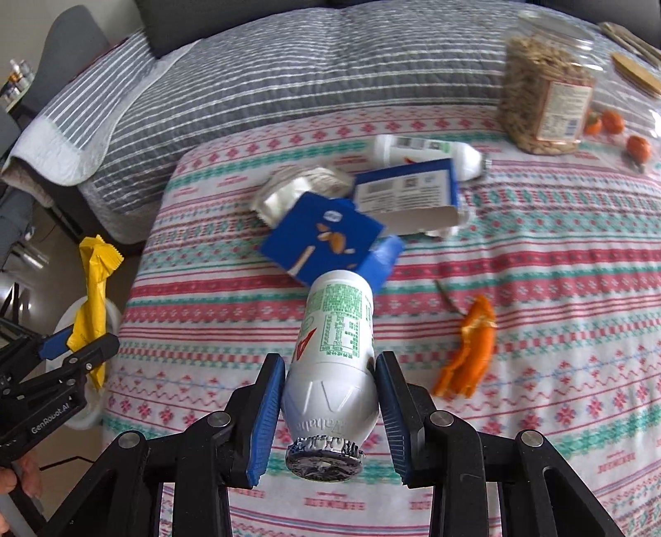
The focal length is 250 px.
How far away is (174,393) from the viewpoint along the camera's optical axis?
0.233 m

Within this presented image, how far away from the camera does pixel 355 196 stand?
259 mm

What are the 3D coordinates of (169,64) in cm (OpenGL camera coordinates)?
(-43.2, 56.8, -54.7)

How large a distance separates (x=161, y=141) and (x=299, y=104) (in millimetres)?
254

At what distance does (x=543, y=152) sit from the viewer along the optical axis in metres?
0.259

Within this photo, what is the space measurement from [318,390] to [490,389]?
0.156m

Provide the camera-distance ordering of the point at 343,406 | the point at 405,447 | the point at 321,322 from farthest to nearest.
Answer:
the point at 321,322 > the point at 343,406 > the point at 405,447

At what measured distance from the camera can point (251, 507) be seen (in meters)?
0.171

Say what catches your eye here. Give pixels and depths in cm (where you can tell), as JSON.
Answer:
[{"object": "crumpled silver wrapper", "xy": [289, 194], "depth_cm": 29.4}, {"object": "torn blue box", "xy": [326, 240], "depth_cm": 24.1}, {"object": "bin", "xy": [112, 310]}, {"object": "white bottle", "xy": [335, 355], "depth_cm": 10.5}, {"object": "orange peel", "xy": [471, 351], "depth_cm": 18.9}, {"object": "grey striped sofa", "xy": [289, 83], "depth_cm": 36.3}]

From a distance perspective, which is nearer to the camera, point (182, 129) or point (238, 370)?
point (238, 370)

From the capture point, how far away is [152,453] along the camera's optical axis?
0.198ft

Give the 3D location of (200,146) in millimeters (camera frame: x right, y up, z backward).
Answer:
(-216, 215, -420)

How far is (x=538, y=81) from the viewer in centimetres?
19.4

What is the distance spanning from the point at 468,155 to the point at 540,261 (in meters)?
0.122

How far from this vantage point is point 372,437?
18.6 centimetres

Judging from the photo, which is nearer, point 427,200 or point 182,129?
point 427,200

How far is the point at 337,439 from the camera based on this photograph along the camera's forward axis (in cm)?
8.1

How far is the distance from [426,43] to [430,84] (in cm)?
10.4
